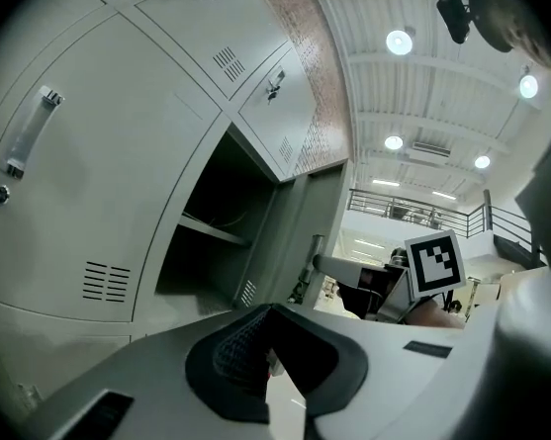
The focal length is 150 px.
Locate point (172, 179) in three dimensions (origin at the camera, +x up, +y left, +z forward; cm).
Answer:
(6.5, 15.9, 20.2)

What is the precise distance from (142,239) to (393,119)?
228.24 inches

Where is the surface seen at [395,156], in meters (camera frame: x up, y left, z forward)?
(2.435, -4.460, 4.522)

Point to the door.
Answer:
(312,215)

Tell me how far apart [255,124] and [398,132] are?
5762 mm

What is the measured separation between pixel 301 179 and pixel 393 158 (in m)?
6.45

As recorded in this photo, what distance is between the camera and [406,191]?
464.8 centimetres

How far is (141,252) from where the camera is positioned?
177 mm

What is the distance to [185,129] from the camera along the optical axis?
199 millimetres

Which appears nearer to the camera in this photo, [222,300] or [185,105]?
[185,105]

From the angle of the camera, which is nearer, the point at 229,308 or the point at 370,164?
the point at 229,308

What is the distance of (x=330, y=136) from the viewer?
2.26m

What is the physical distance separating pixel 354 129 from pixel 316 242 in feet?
18.91

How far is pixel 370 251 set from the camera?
4.97 meters

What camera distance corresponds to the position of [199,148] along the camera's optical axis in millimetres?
228

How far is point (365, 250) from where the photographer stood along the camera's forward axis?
16.679 ft

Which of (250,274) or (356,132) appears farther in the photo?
(356,132)

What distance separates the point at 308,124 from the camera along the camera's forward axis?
0.56 metres
